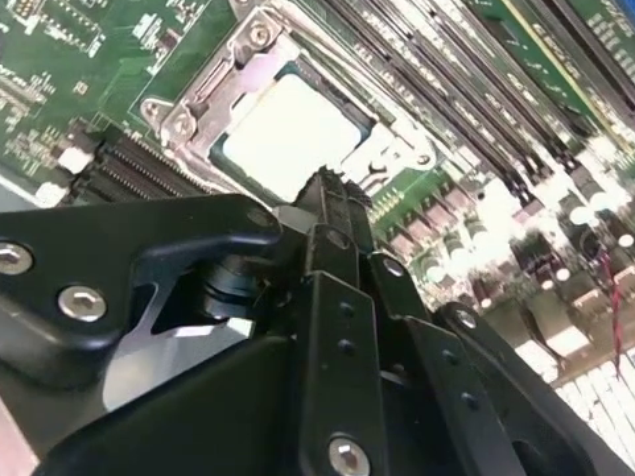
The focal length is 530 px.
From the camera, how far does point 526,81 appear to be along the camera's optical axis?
193mm

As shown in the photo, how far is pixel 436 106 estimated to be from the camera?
20.0cm

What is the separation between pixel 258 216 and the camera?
0.11 meters

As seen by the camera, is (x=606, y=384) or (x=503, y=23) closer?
(x=503, y=23)

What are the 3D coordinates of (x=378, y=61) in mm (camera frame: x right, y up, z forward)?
(22, 64, 189)

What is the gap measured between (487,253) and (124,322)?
7.94 inches

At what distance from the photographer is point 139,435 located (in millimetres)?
60

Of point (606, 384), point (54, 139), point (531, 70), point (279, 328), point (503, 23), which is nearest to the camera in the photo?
point (279, 328)

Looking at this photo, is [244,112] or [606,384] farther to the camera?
[606,384]

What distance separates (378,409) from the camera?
7.4cm

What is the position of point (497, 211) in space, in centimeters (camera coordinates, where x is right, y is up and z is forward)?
(7.8, 1.2, 23.0)

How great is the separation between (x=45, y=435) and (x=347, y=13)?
0.16m

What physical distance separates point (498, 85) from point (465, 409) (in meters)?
0.15

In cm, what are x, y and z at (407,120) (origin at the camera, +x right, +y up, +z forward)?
(3.4, 4.5, 20.3)

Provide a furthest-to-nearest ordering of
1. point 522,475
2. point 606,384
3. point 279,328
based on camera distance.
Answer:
point 606,384
point 279,328
point 522,475

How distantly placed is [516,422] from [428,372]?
0.080ft

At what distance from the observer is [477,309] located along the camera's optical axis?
26.4 cm

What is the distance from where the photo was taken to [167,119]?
19.8 cm

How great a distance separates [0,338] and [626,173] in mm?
232

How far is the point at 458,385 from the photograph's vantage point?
86mm

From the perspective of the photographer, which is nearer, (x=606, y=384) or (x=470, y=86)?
(x=470, y=86)

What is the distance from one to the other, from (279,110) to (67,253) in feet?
0.42

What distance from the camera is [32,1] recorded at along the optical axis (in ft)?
0.58
